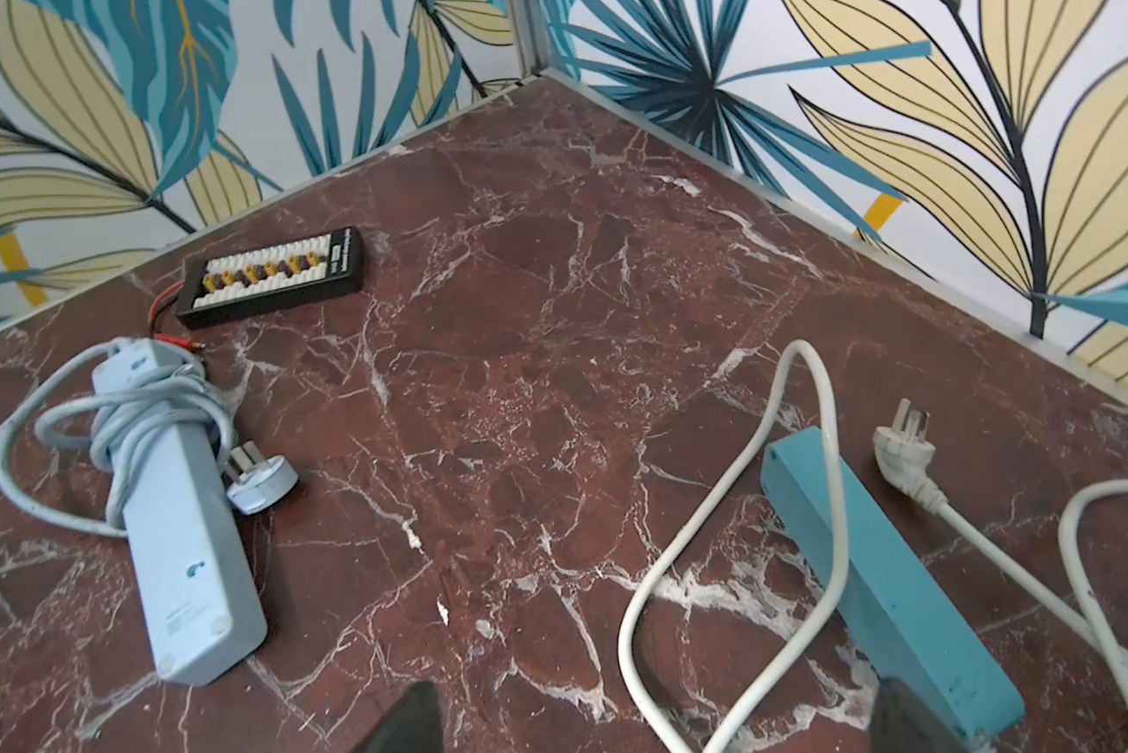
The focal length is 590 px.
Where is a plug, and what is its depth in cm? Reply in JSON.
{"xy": [262, 478], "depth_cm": 36.7}
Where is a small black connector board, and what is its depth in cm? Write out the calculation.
Position in the image: (285, 275)
Edges: (179, 297), (362, 259)
Size in pixels = √((362 - 179)² + (297 - 259)²) = 187 px
True size ≈ 15.0 cm
Depth = focal length × true size / size in pixels = 590 × 15.0 / 187 = 47.3 cm
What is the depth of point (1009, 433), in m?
0.39
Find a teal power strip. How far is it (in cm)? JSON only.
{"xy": [911, 630], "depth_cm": 26.9}
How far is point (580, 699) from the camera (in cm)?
30.6
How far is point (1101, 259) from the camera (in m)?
0.40
